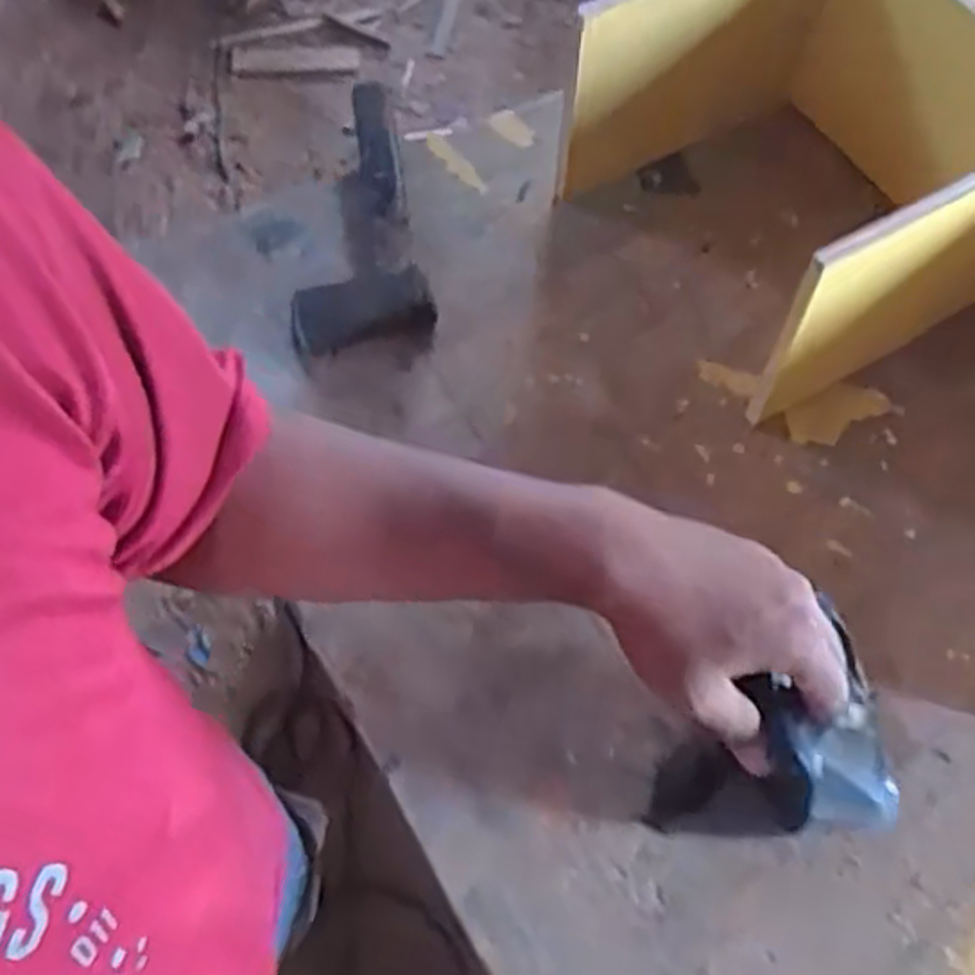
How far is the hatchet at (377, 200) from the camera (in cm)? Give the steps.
Edge pixels: (355, 83), (408, 332)
True size ~ 23.9 cm
Size in the image = sqrt((408 - 355)**2 + (332 - 83)**2) = 255 px
Focal length ~ 1020 px
Distance from the camera = focal length * true size / size in the image = 1020 * 23.9 / 255 = 95.6 cm
